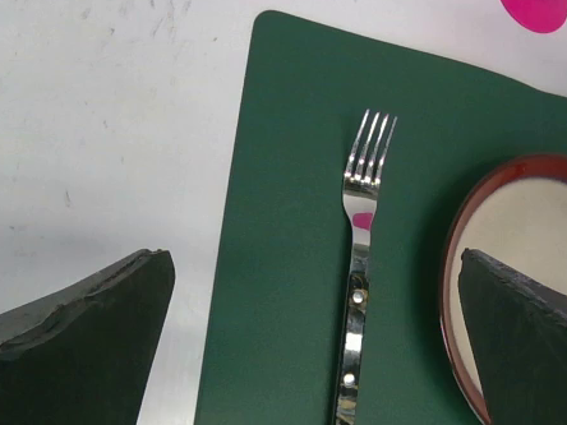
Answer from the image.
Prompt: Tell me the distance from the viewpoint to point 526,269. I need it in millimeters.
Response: Roughly 326 mm.

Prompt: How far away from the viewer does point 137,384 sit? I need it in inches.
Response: Roughly 5.0 in.

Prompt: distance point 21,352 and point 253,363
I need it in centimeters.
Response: Roughly 20.5 cm.

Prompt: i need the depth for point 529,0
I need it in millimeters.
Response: Roughly 382 mm.

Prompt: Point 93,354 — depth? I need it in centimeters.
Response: Roughly 10.3 cm.

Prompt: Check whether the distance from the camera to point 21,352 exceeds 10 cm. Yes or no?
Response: No.

